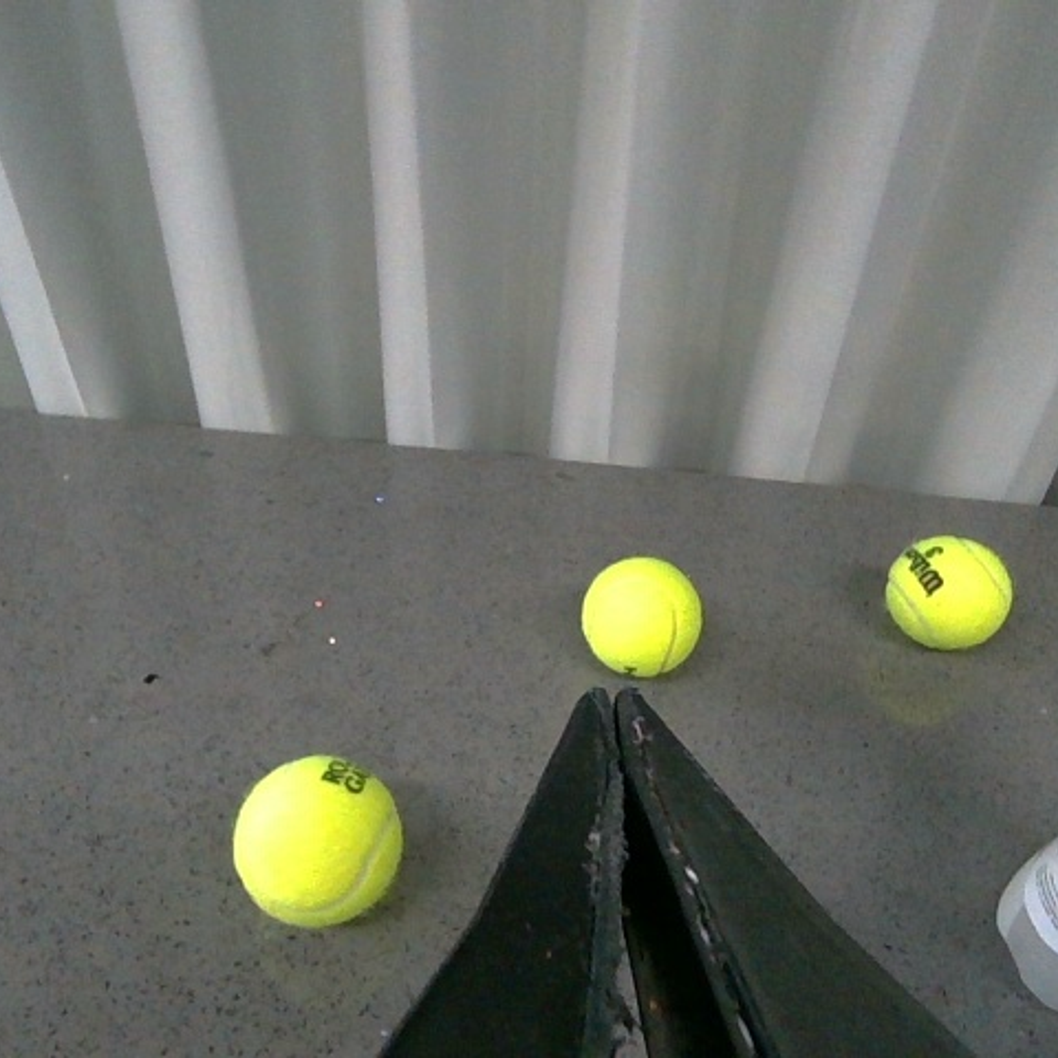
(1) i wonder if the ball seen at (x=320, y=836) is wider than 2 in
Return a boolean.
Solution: true
